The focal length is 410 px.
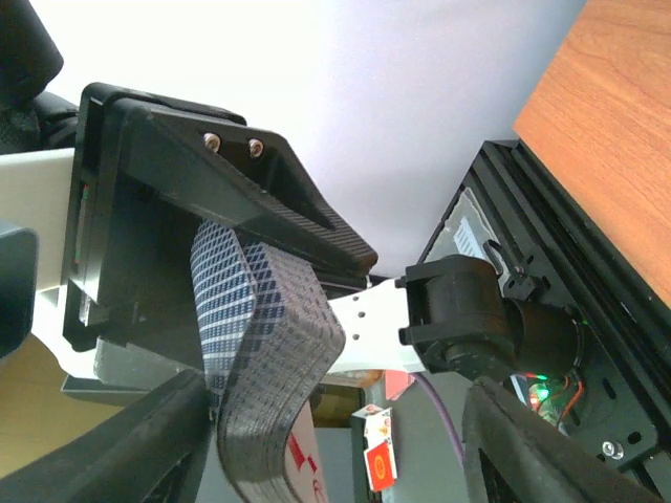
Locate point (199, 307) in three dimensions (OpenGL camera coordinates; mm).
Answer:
(-37, -15, -111)

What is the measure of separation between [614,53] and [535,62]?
14.0 cm

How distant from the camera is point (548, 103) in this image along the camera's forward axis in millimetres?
432

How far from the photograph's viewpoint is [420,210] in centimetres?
64.0

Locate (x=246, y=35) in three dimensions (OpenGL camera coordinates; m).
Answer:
(-0.102, 0.246, -0.465)

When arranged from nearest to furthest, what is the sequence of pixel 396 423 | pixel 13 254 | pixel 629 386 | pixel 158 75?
pixel 13 254 → pixel 629 386 → pixel 158 75 → pixel 396 423

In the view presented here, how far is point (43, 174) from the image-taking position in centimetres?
13.0

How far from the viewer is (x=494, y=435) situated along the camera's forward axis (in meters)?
0.077

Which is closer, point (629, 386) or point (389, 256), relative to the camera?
point (629, 386)

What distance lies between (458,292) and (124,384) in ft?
0.735

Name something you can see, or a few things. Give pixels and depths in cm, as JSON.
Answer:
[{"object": "deck", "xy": [262, 345], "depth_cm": 8.0}]

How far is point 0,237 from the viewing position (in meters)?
0.108

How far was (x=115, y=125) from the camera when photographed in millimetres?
123

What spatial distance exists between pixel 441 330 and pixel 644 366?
14.6 centimetres

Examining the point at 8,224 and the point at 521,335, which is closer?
the point at 8,224

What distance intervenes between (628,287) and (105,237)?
1.193ft

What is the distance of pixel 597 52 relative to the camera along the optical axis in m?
0.379

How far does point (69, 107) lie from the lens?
181 millimetres
